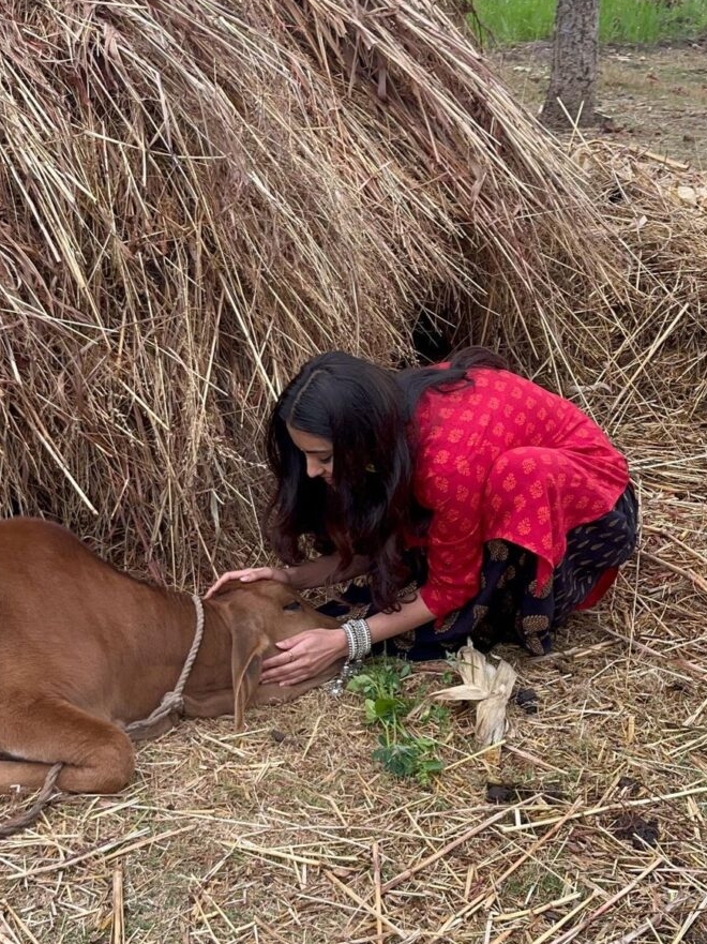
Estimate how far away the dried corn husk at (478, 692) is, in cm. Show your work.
Opposite edges: (515, 671), (475, 740)
Real size ≈ 26.4 cm
Size in the image = √((515 - 475)² + (740 - 671)²) = 80 px
Focal length ≈ 1250 px
Distance = focal length · real size / size in the image = 1250 · 26.4 / 80 = 412.5 cm
